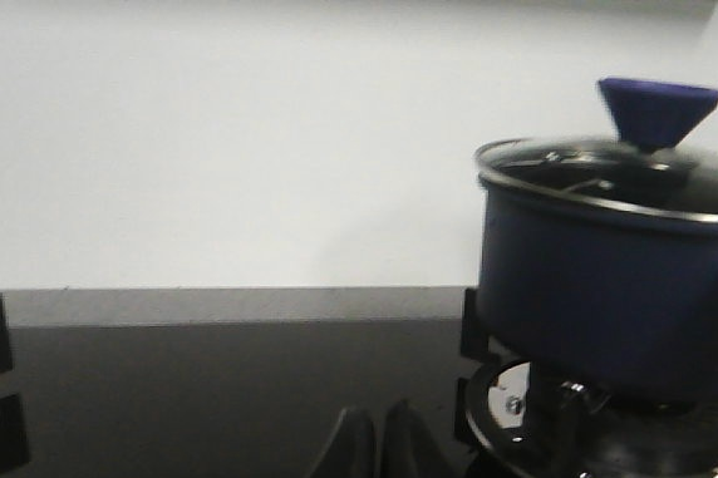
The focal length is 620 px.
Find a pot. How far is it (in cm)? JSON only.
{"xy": [633, 256], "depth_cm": 25.7}
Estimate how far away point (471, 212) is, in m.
0.588
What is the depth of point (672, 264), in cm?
25.1
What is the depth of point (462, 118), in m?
0.557
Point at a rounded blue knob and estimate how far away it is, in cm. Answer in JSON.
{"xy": [654, 113], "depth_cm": 28.8}
